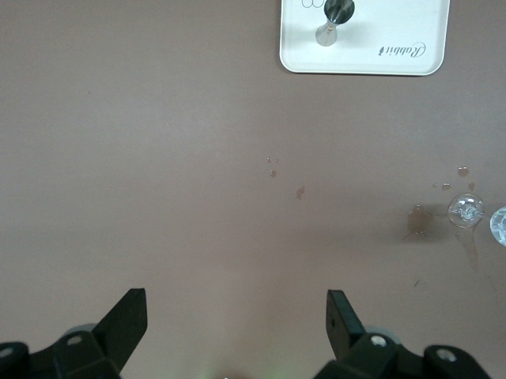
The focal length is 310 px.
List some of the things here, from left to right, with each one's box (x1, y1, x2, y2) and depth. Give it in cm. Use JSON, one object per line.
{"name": "white tray", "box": [280, 0, 450, 76], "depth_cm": 57.7}
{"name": "clear glass", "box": [448, 193, 484, 227], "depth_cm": 61.4}

